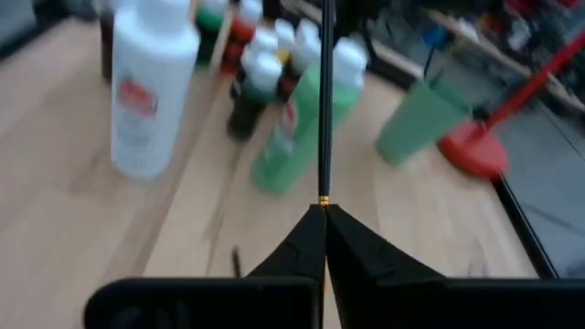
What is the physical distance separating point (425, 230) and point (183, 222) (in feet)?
1.01

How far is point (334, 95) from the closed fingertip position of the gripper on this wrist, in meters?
0.14

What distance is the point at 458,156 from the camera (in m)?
0.54

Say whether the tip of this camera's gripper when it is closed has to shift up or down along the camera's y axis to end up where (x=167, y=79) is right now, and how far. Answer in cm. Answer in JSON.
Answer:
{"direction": "up", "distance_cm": 7.4}

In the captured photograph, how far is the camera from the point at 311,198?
1.115ft

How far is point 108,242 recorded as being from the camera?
0.22 metres

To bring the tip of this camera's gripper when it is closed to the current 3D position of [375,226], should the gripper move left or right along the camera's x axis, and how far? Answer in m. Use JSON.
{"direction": "right", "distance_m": 0.089}

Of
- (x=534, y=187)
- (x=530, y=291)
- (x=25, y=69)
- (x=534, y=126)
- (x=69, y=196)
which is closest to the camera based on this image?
(x=530, y=291)

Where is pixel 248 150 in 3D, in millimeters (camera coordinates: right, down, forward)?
(-52, -19, 341)

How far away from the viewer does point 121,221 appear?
234 mm

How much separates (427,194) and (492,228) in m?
0.13

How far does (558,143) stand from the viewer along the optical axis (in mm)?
4040

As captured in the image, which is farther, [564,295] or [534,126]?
[534,126]

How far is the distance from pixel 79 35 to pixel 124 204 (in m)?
0.23

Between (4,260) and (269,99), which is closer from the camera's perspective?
(4,260)

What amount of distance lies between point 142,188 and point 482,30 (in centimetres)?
279.4

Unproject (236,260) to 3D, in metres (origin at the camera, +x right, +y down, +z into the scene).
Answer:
(-0.050, 0.082, 0.257)

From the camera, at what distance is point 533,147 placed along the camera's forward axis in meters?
3.49

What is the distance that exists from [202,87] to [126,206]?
18.6cm

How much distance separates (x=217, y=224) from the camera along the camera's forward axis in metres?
0.27

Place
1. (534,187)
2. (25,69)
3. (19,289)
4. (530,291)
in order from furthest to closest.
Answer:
(534,187)
(25,69)
(19,289)
(530,291)

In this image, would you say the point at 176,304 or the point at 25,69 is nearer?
the point at 176,304

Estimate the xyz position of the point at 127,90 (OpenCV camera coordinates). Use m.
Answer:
(-0.107, -0.049, 0.190)

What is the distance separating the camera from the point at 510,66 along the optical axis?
2108 millimetres

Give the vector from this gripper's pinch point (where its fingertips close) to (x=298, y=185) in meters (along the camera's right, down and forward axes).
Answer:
(-0.005, 0.003, 0.235)

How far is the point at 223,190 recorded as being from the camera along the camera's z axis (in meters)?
0.29

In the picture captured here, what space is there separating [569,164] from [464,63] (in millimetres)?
1843
